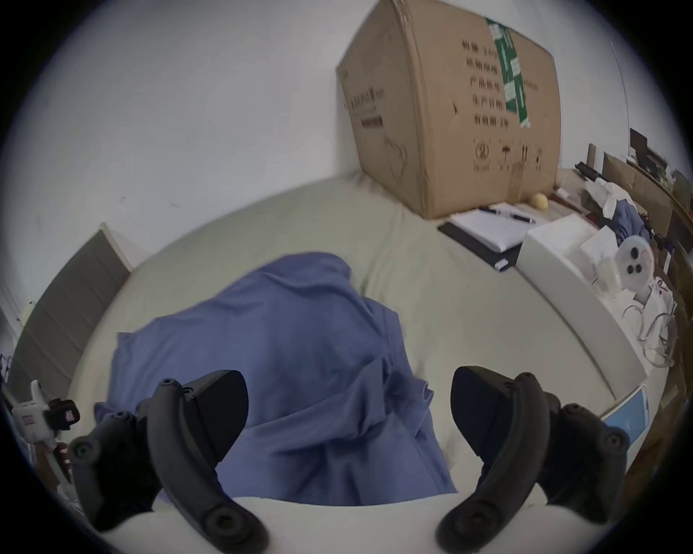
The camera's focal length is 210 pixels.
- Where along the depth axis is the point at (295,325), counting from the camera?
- Approximately 26.0 cm.
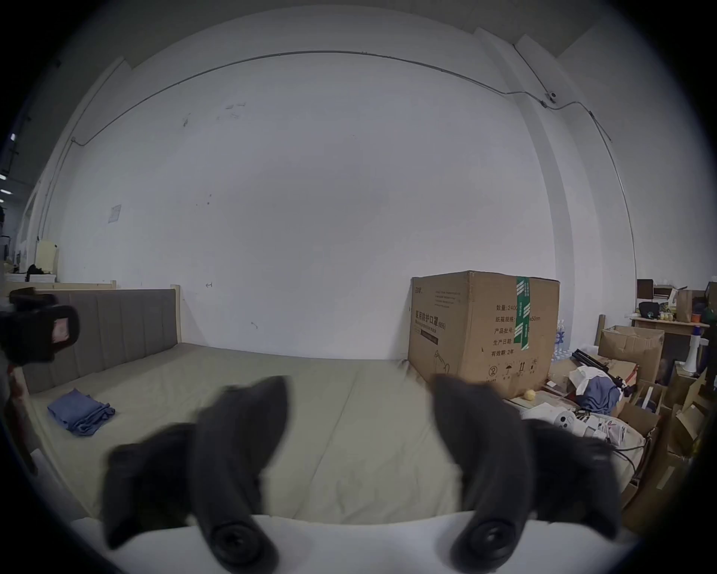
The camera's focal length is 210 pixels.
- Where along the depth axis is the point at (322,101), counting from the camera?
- Approximately 119.9 cm.
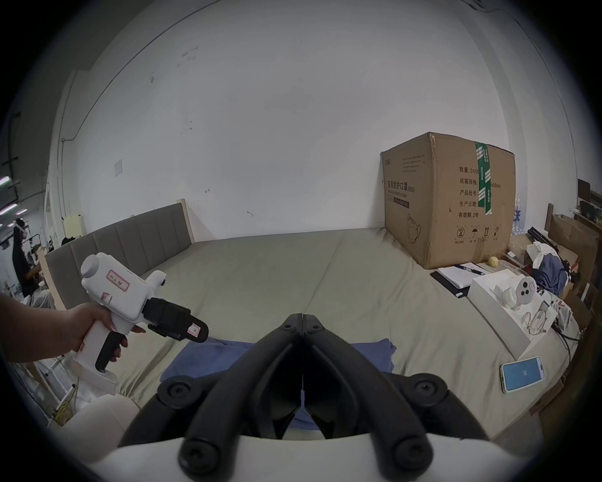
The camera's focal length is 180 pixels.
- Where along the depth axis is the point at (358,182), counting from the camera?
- Approximately 107.3 cm.
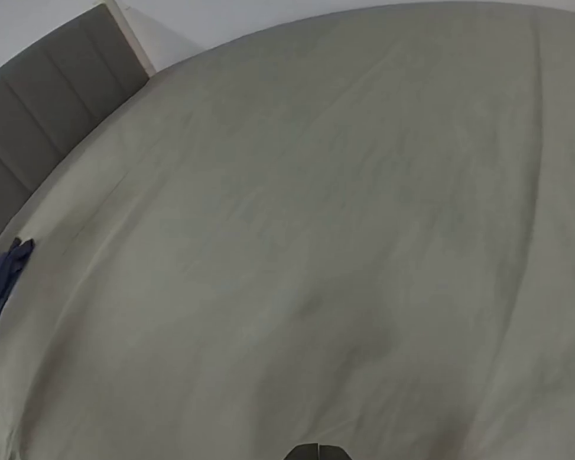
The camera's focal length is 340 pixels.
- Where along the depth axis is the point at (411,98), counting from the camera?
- Approximately 33.3 cm.
